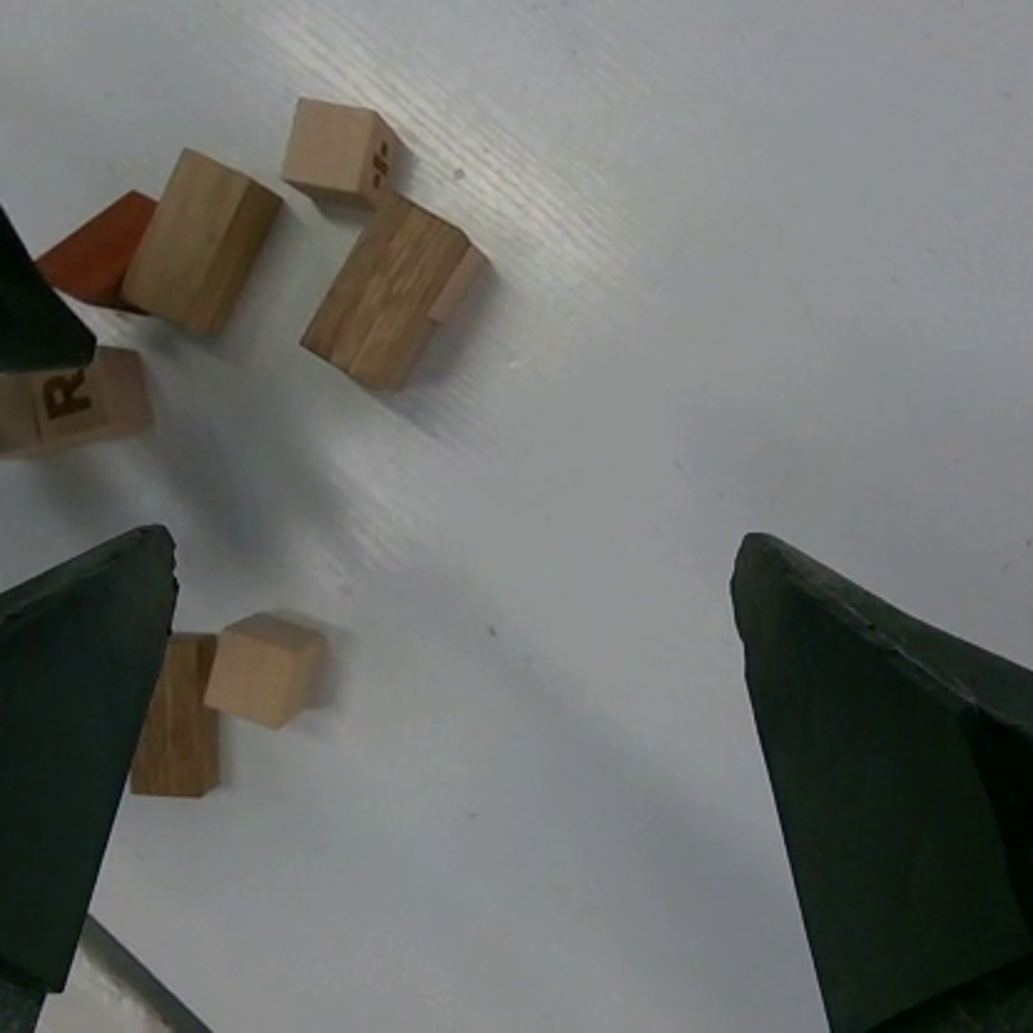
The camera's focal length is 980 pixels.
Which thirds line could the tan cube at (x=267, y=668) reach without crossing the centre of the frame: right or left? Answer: left
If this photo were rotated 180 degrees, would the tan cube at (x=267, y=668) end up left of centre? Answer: no
